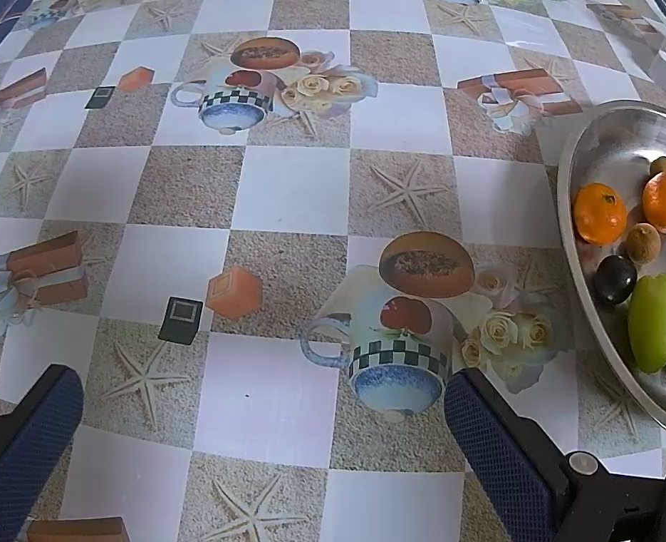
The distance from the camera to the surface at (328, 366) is 20.8 cm.
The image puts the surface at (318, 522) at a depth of 17.9 cm.
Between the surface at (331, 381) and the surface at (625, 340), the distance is 17.4 cm.
